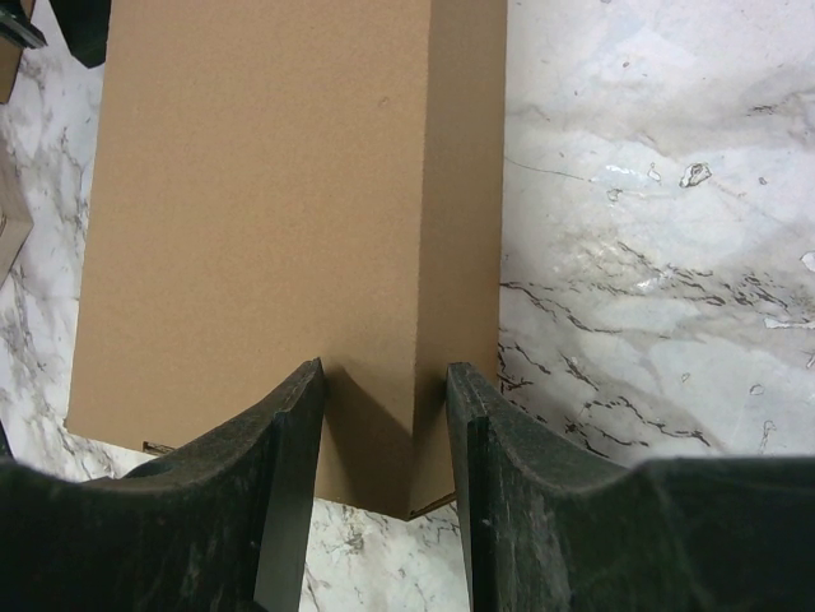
Along the tool axis, the cardboard at (296, 198) sits beyond the tool tip by 5.1 cm.
Relative to the jaws, the side-to-side position of the cardboard at (296, 198) is 2.9 cm left.
